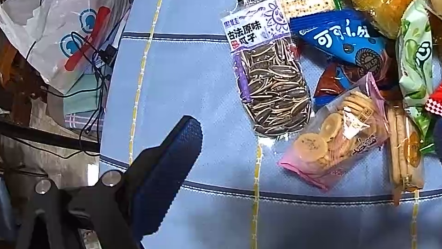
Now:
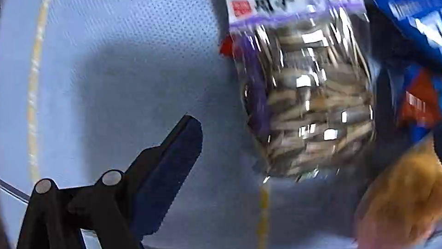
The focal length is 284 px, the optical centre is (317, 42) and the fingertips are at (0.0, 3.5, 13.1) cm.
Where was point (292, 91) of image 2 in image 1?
[259, 79]
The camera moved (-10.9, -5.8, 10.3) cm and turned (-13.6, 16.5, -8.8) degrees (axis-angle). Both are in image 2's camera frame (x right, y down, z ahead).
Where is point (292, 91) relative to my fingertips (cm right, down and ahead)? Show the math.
Same point in image 1: (259, 79)
Lens distortion: small
Corrected for the turn = (259, 79) rotated by (13.6, -16.5, 8.8) degrees = (165, -6)
Parallax in x = 165 - 292 = -127 px
Pixels from centre = 165 - 317 = -152 px
Depth = (focal length * move right - pixels from centre * move ahead) / parallax = (284 * (-10.9) - (-152) * 10.3) / (-127) = (-3095.6 - (-1565.6)) / (-127) = -1530 / (-127) = 12.0 cm
Right of the camera = (x - centre x) * depth / focal length = (292 - 317) * 12.0 / 284 = -1.1 cm
Down from the camera = (y - centre y) * depth / focal length = (91 - 42) * 12.0 / 284 = 2.1 cm
Offset = (right, down, depth) - fingertips = (-1.1, 2.1, 12.0) - (0.0, 3.5, 13.1) = (-1.1, -1.4, -1.1) cm
Between the fingers? maybe
